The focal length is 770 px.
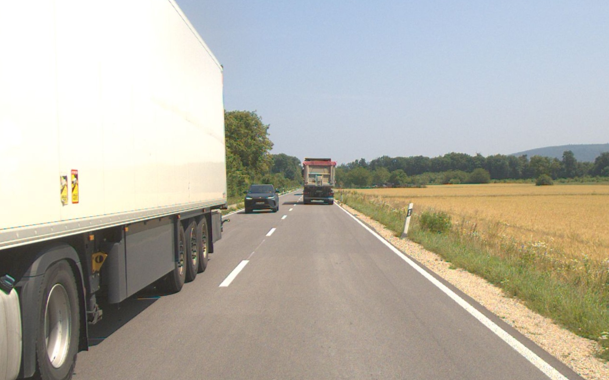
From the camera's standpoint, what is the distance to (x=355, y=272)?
547 inches

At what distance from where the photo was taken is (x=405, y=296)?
1085 centimetres

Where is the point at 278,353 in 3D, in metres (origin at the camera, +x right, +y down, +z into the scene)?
(-0.24, 1.44, 7.13)

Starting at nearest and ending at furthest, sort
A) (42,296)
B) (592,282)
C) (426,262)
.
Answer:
(42,296)
(592,282)
(426,262)

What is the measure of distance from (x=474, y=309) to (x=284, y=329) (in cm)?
270

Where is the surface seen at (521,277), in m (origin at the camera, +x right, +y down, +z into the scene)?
(3.43, 1.31, 12.03)

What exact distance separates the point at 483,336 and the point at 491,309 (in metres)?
1.78

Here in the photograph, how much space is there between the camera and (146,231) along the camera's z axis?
8.92 meters

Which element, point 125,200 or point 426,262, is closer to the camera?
point 125,200

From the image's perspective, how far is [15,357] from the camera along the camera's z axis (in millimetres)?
4758

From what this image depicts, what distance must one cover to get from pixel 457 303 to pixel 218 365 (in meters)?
4.46

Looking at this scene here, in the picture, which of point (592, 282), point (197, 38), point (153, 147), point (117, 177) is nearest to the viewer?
point (117, 177)

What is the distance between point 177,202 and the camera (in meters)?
10.5

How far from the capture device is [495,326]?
27.6ft

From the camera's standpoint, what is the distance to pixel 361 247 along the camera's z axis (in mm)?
19315

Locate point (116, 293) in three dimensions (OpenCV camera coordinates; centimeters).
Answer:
(-177, 93, 734)

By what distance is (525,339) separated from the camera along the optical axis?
7754mm

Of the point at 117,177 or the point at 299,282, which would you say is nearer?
the point at 117,177

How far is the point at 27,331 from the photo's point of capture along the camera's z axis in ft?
16.3

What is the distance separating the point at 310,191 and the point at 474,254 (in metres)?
46.4

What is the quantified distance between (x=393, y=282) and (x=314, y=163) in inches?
1956

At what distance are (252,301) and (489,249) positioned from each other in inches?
352

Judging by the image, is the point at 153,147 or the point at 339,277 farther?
the point at 339,277
